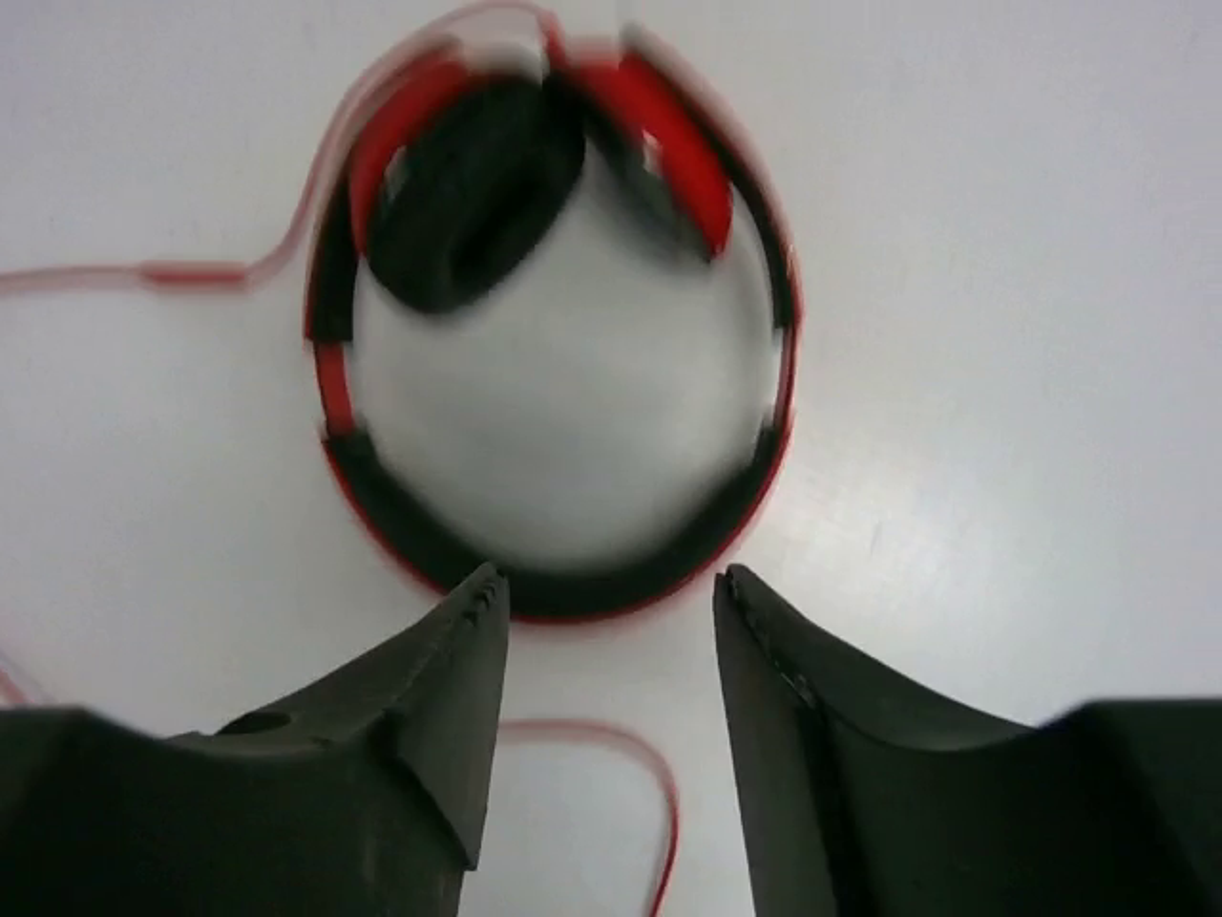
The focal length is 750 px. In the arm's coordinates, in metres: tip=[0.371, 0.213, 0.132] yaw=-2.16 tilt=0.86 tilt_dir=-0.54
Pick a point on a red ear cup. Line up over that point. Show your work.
Red ear cup: pixel (659, 151)
Where the gripper would land: (634, 528)
Offset right in the picture ~ 0.011 m
Offset up in the picture ~ 0.122 m
Picture right, in the arm's axes = (cos(yaw), sin(yaw)) = (cos(-2.16), sin(-2.16)) = (-0.556, -0.831)
Picture up, in the arm's axes = (-sin(yaw), cos(yaw)) = (0.831, -0.556)
Move = offset right * picture right + offset up * picture up = 0.011 * (-0.556, -0.831) + 0.122 * (0.831, -0.556) = (0.095, -0.077) m
Target = tip + move = (0.371, 0.213) + (0.095, -0.077) = (0.466, 0.136) m
Length of the move = sqrt(0.095**2 + (-0.077)**2) = 0.122 m
Lined up before moving (within 0.02 m)? 0.122 >= 0.02, so no
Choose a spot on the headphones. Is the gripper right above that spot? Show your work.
Headphones: pixel (461, 172)
Where the gripper would land: (634, 528)
Offset right in the picture ~ -0.050 m
Offset up in the picture ~ 0.114 m
Picture right, in the arm's axes = (cos(yaw), sin(yaw)) = (cos(-2.16), sin(-2.16)) = (-0.556, -0.831)
Picture up, in the arm's axes = (-sin(yaw), cos(yaw)) = (0.831, -0.556)
Move = offset right * picture right + offset up * picture up = -0.050 * (-0.556, -0.831) + 0.114 * (0.831, -0.556) = (0.123, -0.022) m
Target = tip + move = (0.371, 0.213) + (0.123, -0.022) = (0.494, 0.191) m
Length of the move = sqrt(0.123**2 + (-0.022)**2) = 0.125 m
Lined up (within 0.02 m)? 0.125 >= 0.02, so no
